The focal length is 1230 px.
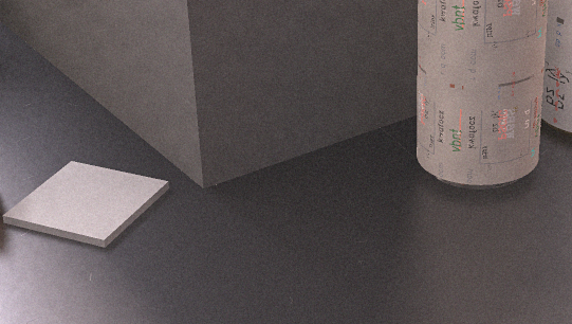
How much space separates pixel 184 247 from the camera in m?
0.594

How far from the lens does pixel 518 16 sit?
0.582 m

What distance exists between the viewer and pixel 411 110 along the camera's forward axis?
2.309 feet

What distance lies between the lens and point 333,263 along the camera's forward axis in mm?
577

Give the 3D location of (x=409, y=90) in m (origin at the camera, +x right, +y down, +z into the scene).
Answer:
(0.070, -0.040, 0.697)

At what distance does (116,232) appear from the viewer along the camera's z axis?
1.983 ft

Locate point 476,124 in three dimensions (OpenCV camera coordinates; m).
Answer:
(0.093, -0.018, 0.606)

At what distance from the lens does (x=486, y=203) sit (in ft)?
2.027

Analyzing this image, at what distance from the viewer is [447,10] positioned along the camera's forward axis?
1.918 feet

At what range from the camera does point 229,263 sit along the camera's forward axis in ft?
1.904

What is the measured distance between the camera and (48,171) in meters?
0.668
